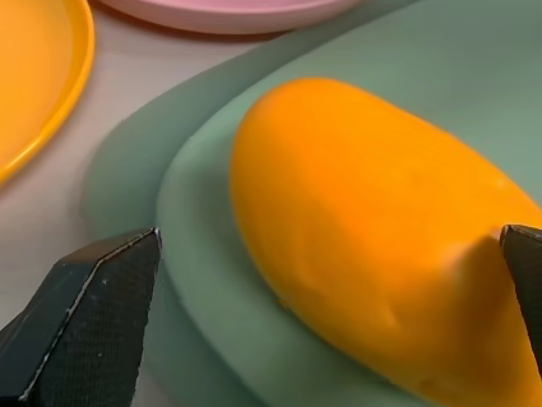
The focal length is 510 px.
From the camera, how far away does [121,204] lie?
0.171 metres

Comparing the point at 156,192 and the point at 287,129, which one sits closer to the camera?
the point at 287,129

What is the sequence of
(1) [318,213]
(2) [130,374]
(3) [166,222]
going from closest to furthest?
(2) [130,374], (1) [318,213], (3) [166,222]

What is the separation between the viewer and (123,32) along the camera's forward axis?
0.752 feet

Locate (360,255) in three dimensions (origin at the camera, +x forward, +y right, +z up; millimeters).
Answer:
(102, 18, -11)

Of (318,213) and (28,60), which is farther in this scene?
(28,60)

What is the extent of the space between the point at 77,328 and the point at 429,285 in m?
0.064

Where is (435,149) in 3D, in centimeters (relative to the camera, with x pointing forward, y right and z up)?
(11.4, 3.8, 1.2)

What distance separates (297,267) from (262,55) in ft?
0.458

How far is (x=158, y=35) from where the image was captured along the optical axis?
0.756 ft

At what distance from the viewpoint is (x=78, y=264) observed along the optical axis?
0.077 meters

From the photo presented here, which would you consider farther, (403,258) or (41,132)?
(41,132)

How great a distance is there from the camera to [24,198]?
173 mm

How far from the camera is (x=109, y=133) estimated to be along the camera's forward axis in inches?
7.56

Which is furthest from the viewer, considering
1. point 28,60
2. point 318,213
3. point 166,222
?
point 28,60

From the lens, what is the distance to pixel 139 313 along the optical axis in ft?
0.298

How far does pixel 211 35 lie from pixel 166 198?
0.326 ft

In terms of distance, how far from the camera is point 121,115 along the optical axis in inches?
7.80

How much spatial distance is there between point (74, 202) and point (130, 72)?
70 mm

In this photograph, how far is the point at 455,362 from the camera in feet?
0.317

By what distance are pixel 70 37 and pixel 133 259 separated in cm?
15.5

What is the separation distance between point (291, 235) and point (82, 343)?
0.054 m

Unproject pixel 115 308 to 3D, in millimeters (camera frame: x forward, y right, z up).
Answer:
(79, -24, -16)
